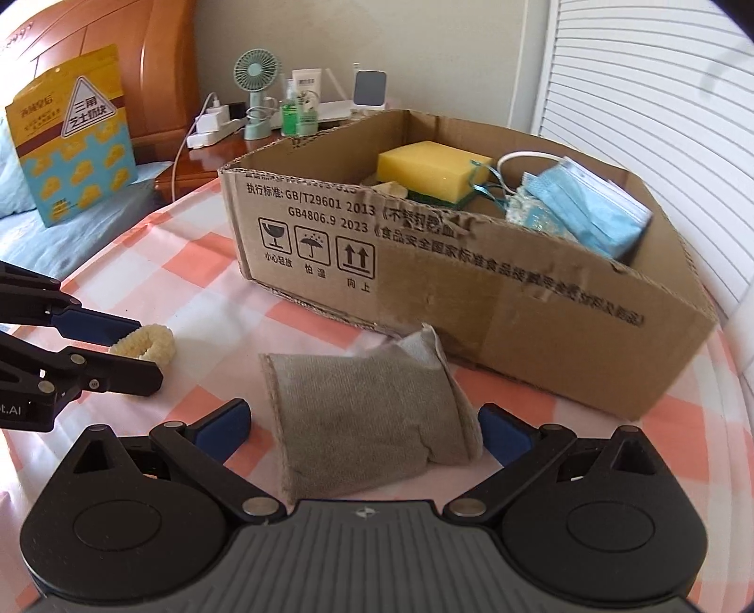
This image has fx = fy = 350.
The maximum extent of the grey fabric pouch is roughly 0.078 meters.
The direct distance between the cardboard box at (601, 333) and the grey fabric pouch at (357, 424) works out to 0.104 meters.
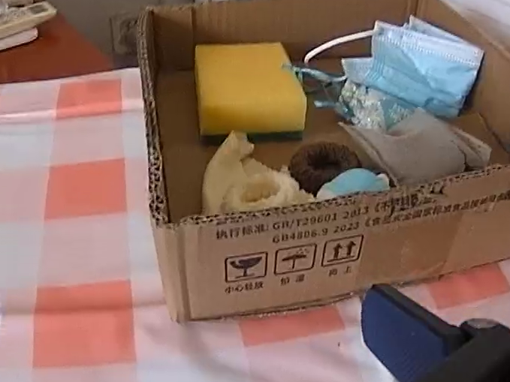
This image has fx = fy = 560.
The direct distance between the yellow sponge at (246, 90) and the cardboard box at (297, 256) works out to 0.141 meters.
